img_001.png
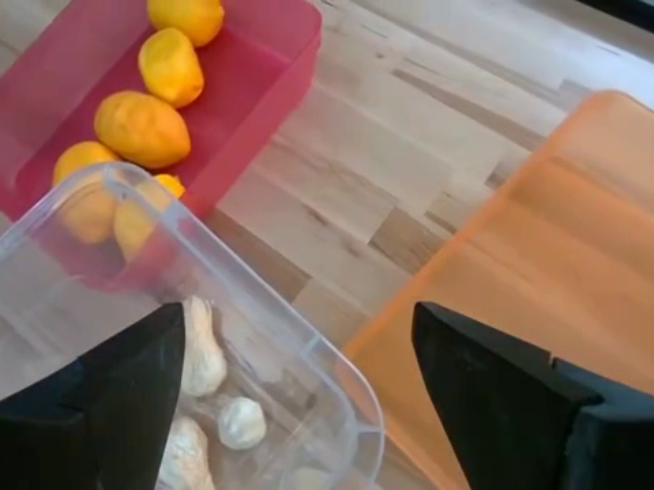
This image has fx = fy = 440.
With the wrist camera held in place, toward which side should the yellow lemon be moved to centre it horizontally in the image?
Right
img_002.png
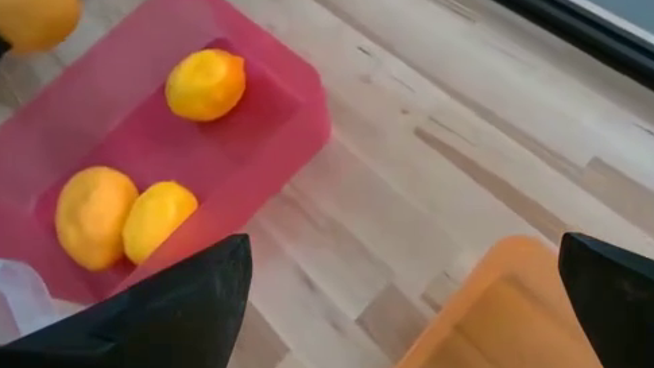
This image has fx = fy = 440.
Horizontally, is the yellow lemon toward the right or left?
Left
